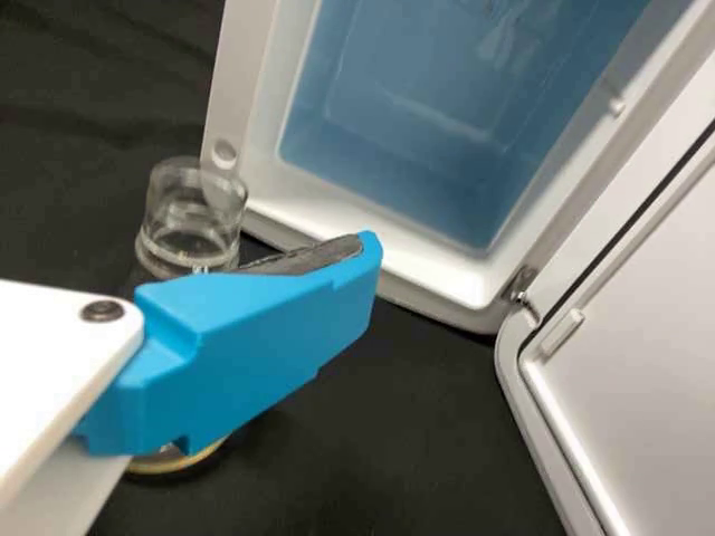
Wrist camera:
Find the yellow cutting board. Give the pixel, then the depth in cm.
I can't see the yellow cutting board here.
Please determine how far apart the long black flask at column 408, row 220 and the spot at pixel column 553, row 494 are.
The camera can't see the long black flask from here.
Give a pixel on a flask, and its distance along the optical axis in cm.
column 189, row 218, 17.4 centimetres
